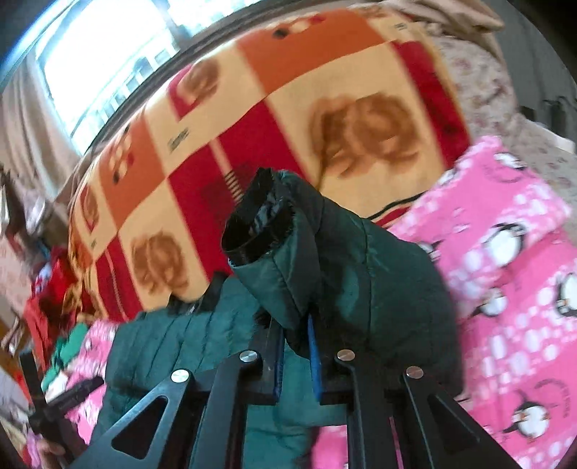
Measure the spot at pixel (407, 84) to the spot at pixel (161, 87), straight line. (Unit: m) -> Close to 0.536 m.
How far back from the lens is the spot at pixel (161, 87) in m? -> About 0.360 m.
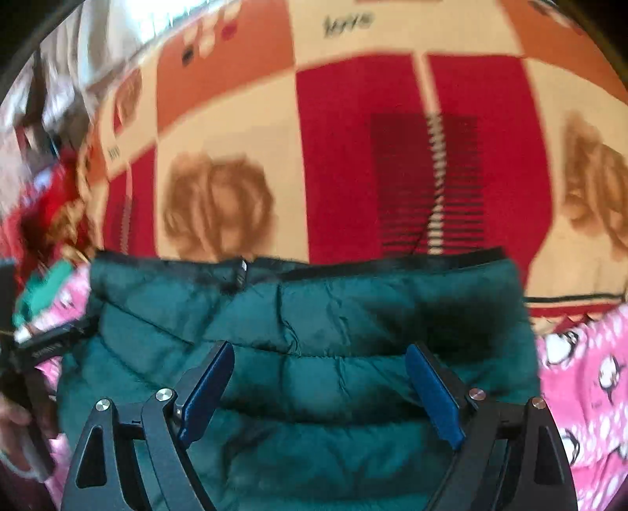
Measure the spot at pixel (247, 118) to the spot at pixel (398, 104), straight line. (Unit: m) -> Close to 0.167 m.
How far back from the lens is the spot at pixel (377, 90) in m? -> About 0.178 m.
